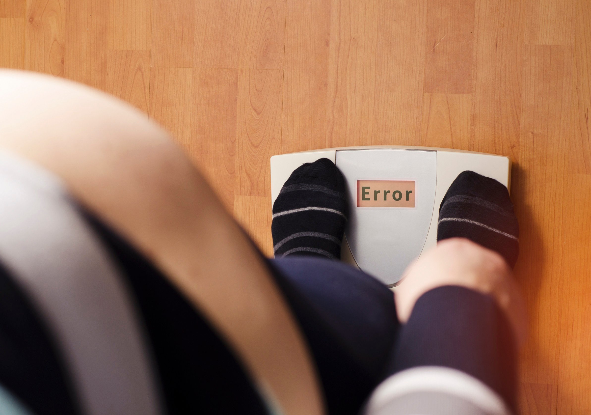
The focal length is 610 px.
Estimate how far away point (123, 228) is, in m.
0.332
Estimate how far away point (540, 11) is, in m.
0.726
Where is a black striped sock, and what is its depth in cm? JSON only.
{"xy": [310, 211], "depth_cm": 78.6}
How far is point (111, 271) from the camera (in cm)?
32.8
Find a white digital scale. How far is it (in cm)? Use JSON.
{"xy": [391, 197], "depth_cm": 74.5}
